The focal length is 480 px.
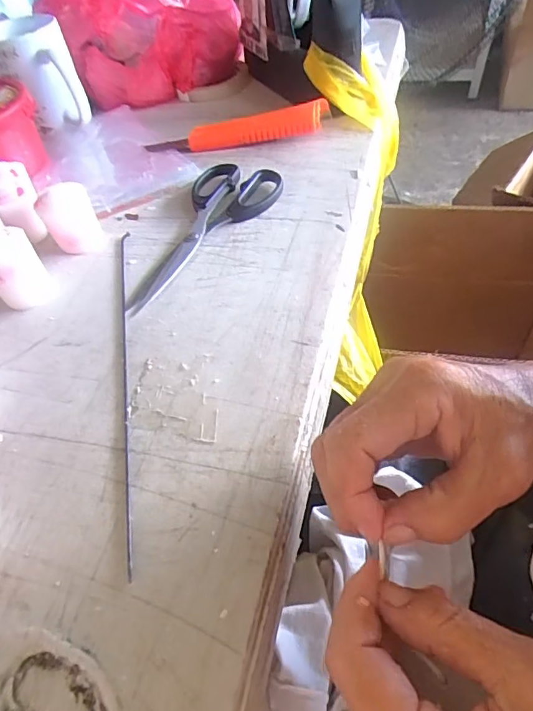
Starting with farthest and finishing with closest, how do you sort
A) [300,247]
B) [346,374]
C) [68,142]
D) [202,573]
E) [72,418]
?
1. [68,142]
2. [346,374]
3. [300,247]
4. [72,418]
5. [202,573]

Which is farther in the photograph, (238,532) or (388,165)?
(388,165)

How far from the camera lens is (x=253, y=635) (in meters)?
0.20

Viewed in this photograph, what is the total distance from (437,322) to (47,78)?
654mm

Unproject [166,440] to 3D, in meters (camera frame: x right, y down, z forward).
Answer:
(-0.054, 0.046, 0.258)

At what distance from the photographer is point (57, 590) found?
0.707 ft

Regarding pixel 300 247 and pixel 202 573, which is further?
pixel 300 247

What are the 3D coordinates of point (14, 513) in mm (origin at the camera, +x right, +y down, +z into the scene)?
(-127, 79, 241)

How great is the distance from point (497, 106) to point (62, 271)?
2.00 metres

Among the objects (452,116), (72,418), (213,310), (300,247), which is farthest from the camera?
(452,116)

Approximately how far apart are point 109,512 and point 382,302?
0.66 metres

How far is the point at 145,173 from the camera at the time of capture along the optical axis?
441 millimetres

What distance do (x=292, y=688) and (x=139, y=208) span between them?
0.36 meters

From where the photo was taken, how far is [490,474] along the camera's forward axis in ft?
0.60

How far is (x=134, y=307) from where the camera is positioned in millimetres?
326

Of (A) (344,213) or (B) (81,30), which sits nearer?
(A) (344,213)

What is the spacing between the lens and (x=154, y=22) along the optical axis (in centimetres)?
54.0

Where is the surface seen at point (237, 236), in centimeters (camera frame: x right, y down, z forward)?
(-2.2, -9.1, 36.7)

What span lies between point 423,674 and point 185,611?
0.10m

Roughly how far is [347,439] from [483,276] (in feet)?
2.17

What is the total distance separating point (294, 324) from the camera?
12.07 inches

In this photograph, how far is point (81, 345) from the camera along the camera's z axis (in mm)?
310

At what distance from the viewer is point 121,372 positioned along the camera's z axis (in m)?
0.29
